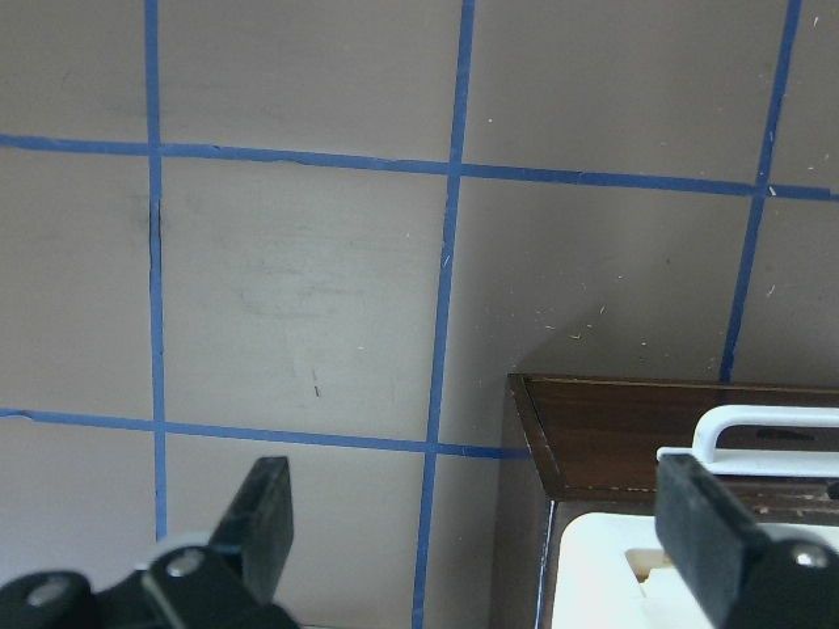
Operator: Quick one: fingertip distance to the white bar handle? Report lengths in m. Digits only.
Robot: 0.251
